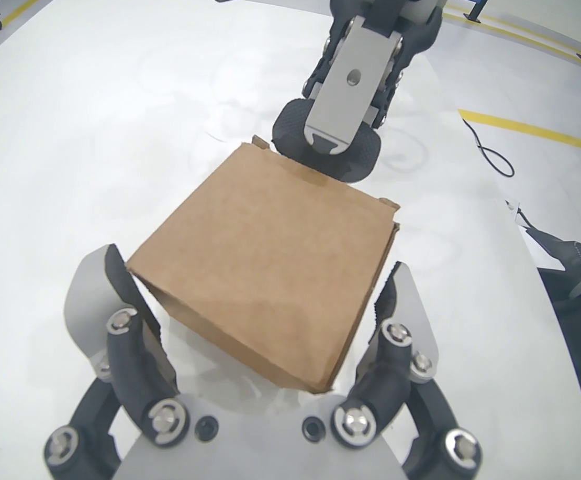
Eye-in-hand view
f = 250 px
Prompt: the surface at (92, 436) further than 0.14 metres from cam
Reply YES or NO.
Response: NO

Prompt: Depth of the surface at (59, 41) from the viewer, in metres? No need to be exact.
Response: 0.27 metres

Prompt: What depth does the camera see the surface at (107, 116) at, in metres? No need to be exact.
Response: 0.22 metres

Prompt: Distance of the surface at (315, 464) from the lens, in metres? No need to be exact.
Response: 0.05 metres

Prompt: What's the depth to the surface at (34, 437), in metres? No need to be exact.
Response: 0.10 metres

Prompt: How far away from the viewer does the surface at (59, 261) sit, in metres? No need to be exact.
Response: 0.15 metres

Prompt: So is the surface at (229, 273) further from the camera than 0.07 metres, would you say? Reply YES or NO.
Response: YES

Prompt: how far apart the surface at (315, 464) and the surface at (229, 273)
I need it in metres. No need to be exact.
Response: 0.06 metres

